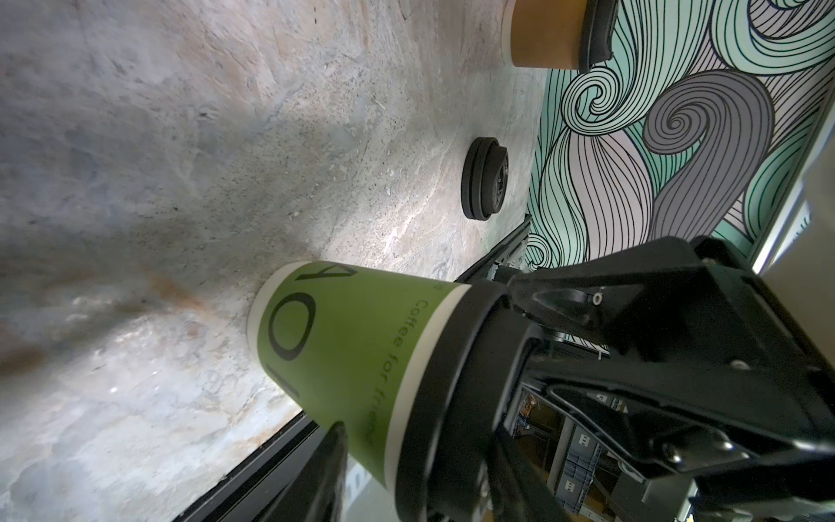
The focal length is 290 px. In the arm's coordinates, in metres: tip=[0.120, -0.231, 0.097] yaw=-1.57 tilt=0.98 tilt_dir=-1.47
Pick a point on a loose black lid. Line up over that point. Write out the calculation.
Loose black lid: at (485, 185)
Going straight down, the gripper lands at: (338, 395)
Offset right in the image ~ 0.269 m
Offset up in the image ~ 0.040 m
Image right, in the arm's axes = (cos(yaw), sin(yaw)) = (cos(-1.57), sin(-1.57)) = (0.001, -1.000)
Image up, in the arm's axes = (-sin(yaw), cos(yaw)) = (1.000, 0.001)
Move = offset right * image right + offset up * image up = 0.269 * (0.001, -1.000) + 0.040 * (1.000, 0.001) = (0.040, -0.269) m
Goal = tip + move = (0.120, -0.231) + (0.040, -0.269) = (0.160, -0.500) m
Length of the move = sqrt(0.040**2 + (-0.269)**2) = 0.272 m
Lined up before moving (within 0.02 m)? 0.272 >= 0.02, so no
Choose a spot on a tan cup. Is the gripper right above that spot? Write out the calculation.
Tan cup: at (547, 34)
Going straight down, the gripper lands at: (338, 395)
Offset right in the image ~ 0.333 m
Offset up in the image ~ 0.181 m
Image right, in the arm's axes = (cos(yaw), sin(yaw)) = (cos(-1.57), sin(-1.57)) = (0.001, -1.000)
Image up, in the arm's axes = (-sin(yaw), cos(yaw)) = (1.000, 0.001)
Move = offset right * image right + offset up * image up = 0.333 * (0.001, -1.000) + 0.181 * (1.000, 0.001) = (0.181, -0.333) m
Goal = tip + move = (0.120, -0.231) + (0.181, -0.333) = (0.301, -0.564) m
Length of the move = sqrt(0.181**2 + (-0.333)**2) = 0.379 m
Lined up (within 0.02 m)? 0.379 >= 0.02, so no
